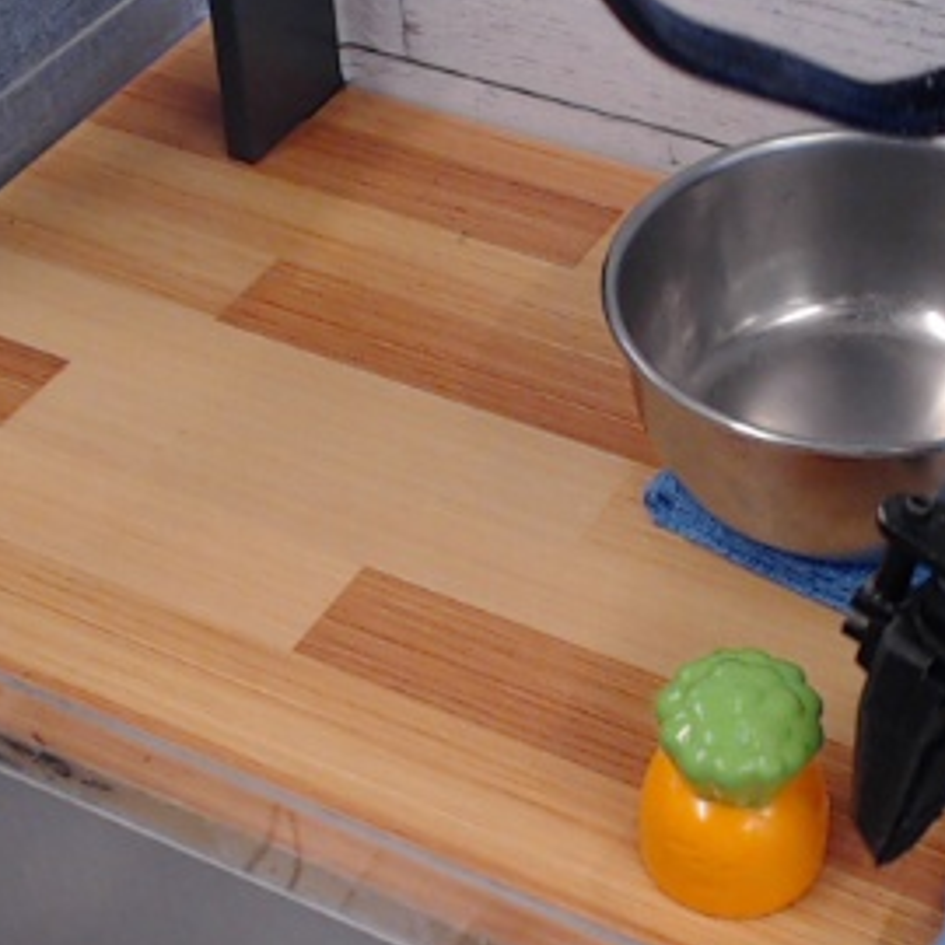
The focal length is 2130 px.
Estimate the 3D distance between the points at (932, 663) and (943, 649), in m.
0.003
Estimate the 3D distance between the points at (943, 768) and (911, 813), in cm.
1.0
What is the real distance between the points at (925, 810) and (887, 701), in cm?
3.5
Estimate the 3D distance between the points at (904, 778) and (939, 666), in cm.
2.5
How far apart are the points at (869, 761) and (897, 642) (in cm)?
2.8
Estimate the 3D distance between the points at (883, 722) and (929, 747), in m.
0.009
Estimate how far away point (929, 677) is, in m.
0.366
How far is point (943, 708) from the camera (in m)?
0.368
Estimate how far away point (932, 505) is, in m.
0.371
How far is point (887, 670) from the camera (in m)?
0.371
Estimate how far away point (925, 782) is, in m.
0.387
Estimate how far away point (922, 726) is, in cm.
37.2
